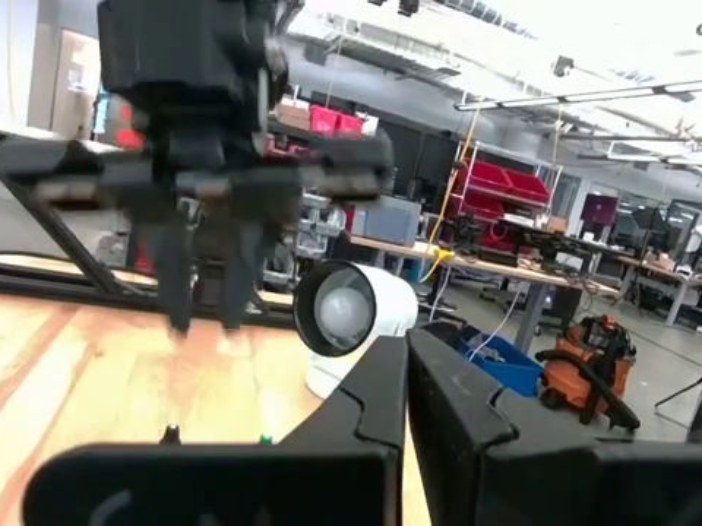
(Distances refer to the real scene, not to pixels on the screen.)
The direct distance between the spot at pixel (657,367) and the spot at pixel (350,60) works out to 157.5 inches.
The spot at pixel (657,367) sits 160.3 inches from the camera.
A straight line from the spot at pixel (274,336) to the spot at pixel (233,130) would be 21.2 inches long.
